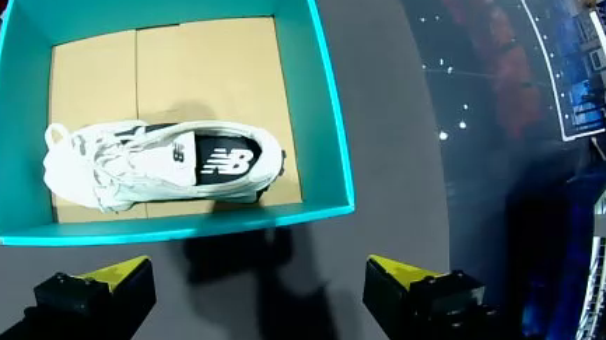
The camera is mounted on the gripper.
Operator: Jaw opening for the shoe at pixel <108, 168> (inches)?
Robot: 2.9 in
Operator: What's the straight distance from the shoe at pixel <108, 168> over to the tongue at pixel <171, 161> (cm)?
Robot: 7.6 cm
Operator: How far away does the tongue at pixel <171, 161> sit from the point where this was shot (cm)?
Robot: 28.1 cm
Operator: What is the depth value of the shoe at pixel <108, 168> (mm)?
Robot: 288 mm
